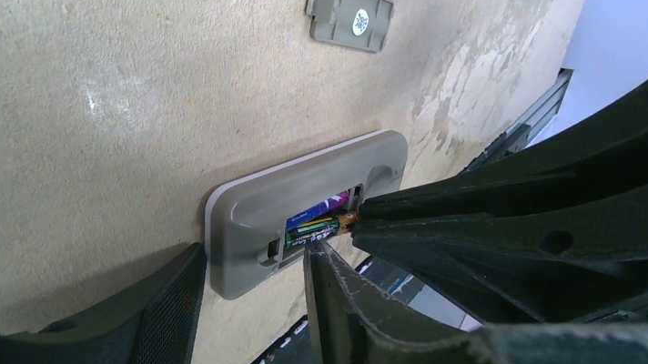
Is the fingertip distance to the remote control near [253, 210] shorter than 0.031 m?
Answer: Yes
